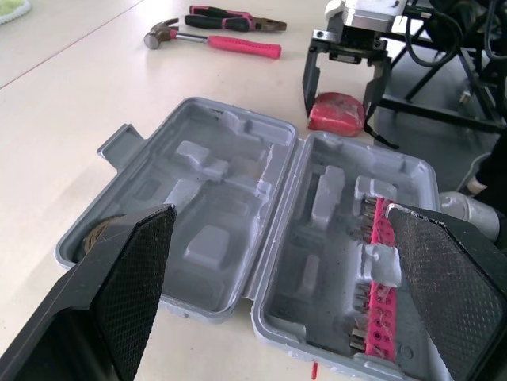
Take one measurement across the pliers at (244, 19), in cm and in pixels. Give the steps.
True span ~ 15.3 cm
Endpoints: (187, 15), (286, 23)
Span in the image = sqrt((286 - 187)**2 + (23 - 15)**2) = 99 px
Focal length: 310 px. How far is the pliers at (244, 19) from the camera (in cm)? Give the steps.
Distance from the camera = focal length * true span / span in the image = 310 * 15.3 / 99 = 47.9 cm
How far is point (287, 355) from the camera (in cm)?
18.6
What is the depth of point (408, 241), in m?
0.091
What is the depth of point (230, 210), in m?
0.247
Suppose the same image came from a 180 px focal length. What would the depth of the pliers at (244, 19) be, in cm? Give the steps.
Distance from the camera = focal length * true span / span in the image = 180 * 15.3 / 99 = 27.8 cm
